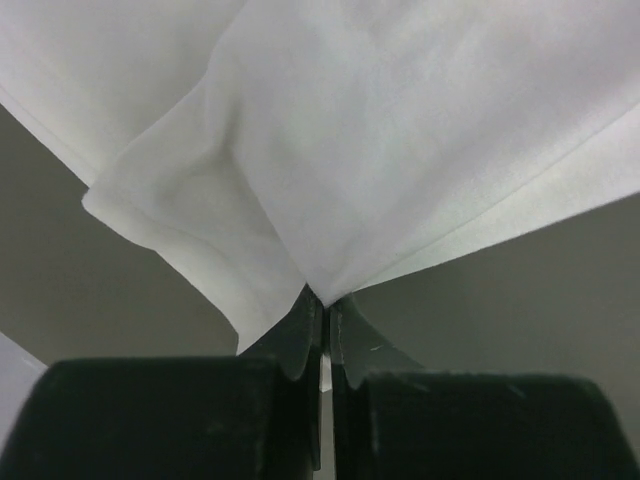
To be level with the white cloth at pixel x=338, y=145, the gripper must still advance 4.1 centimeters.
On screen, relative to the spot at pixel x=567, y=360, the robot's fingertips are higher.
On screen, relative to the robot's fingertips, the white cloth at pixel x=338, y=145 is higher.
